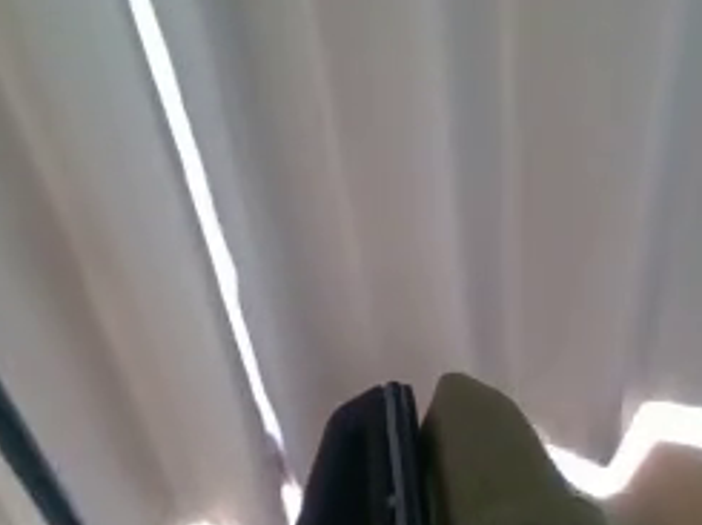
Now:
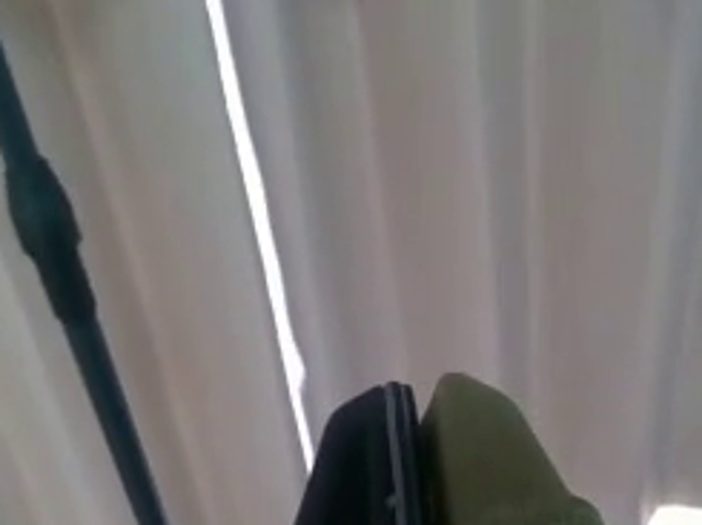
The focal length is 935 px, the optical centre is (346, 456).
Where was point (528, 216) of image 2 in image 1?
[494, 95]
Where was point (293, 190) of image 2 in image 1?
[206, 67]
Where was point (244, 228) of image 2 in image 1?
[151, 112]
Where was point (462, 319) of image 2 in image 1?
[418, 215]
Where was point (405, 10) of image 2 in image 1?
out of view
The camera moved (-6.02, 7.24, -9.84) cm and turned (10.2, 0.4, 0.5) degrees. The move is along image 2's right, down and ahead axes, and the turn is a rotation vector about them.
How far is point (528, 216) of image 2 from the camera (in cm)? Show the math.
Match in image 1: (494, 95)
Lens distortion: small
With the camera's turn undone = (494, 95) rotated by (-10.2, -0.4, -0.5) degrees = (478, 275)
Parallax in y = 275 - 216 = 59 px
Pixels from centre = 275 - 456 = -181 px
Depth = (focal length × move down - pixels from centre × move ahead) / parallax = (935 × 7.24 - (-181) × (-9.84)) / 59 = (6769.4 - 1781.04) / 59 = 4988.36 / 59 = 84.5 cm
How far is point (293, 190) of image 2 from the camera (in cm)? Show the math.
Match in image 1: (206, 67)
Lens distortion: small
With the camera's turn undone = (206, 67) rotated by (-10.2, -0.4, -0.5) degrees = (205, 251)
Parallax in x = 205 - 293 = -88 px
Pixels from centre = 205 - 346 = -141 px
Depth = (focal length × move right - pixels from centre × move ahead) / parallax = (935 × (-6.02) - (-141) × (-9.84)) / (-88) = (-5628.7 - 1387.44) / (-88) = -7016.14 / (-88) = 79.7 cm
